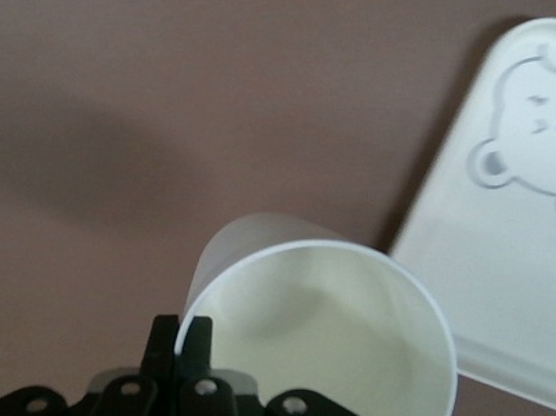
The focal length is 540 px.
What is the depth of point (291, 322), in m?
0.213
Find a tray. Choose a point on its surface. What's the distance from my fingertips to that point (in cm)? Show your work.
Where the fingertips would meet: pixel (181, 366), depth ≈ 16.4 cm
Tray: pixel (524, 234), depth ≈ 33.3 cm
Ahead = object depth − fingertip depth = 33.3 − 16.4 = 16.9 cm
Right of the fingertips ≈ 20.5 cm
Down from the fingertips ≈ -1.8 cm
Total distance = √(ahead² + right² + down²) = √(16.9² + 20.5² + (-1.8)²) = 26.6 cm
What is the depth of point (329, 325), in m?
0.202
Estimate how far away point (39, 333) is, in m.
0.355
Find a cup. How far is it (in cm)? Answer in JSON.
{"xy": [313, 310], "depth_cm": 21.0}
